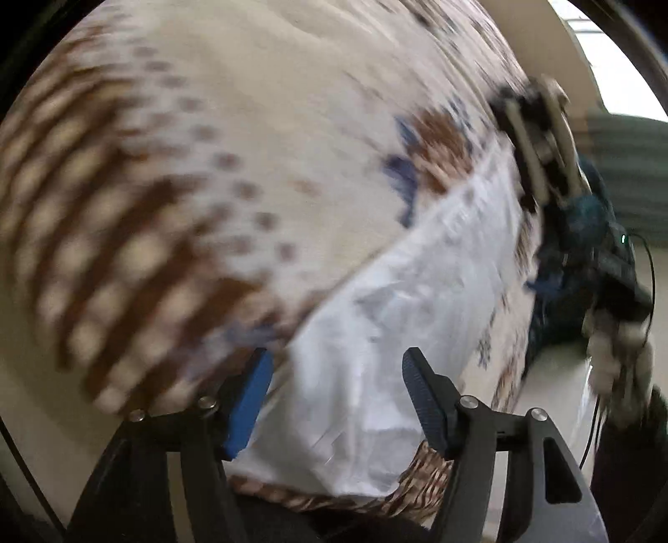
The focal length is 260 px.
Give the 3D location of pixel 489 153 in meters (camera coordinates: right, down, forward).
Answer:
(0.245, -0.209, 0.311)

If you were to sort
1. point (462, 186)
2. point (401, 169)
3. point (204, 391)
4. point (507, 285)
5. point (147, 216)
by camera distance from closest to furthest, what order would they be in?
point (147, 216)
point (204, 391)
point (401, 169)
point (462, 186)
point (507, 285)

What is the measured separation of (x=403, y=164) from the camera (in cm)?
19.3

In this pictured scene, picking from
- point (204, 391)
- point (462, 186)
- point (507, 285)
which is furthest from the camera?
point (507, 285)

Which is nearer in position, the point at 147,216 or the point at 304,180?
the point at 147,216

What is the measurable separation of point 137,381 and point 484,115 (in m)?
0.536

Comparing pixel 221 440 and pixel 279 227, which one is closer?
pixel 221 440

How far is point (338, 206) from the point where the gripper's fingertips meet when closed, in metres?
0.089

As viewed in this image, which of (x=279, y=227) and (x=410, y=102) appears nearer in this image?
(x=279, y=227)

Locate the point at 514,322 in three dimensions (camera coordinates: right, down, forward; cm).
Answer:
(37.8, 7.8, 43.9)

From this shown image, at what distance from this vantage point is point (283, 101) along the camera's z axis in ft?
0.404

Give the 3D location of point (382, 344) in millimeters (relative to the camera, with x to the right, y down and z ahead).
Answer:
(36, 46, 192)

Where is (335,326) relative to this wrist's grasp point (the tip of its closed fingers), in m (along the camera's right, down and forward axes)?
(0.001, -0.009, 0.032)

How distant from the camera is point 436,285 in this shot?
233mm

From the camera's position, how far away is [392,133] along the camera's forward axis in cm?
18.4

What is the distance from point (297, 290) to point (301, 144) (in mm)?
88

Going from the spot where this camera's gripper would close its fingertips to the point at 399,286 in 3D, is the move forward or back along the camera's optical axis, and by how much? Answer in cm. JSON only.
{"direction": "forward", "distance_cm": 6.8}

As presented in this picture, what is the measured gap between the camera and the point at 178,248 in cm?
10.3

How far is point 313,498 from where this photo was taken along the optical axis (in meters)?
0.159

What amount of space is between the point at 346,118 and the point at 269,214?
0.095 meters

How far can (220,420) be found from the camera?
6.7cm

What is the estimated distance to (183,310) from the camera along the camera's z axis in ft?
0.354

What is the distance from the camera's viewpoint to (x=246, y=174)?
0.118m

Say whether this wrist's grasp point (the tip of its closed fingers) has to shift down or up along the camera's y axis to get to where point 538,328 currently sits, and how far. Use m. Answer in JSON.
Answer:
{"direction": "down", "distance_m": 0.097}

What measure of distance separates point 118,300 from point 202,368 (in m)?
0.057

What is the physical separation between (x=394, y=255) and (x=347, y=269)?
0.151 feet

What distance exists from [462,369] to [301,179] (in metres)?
0.306
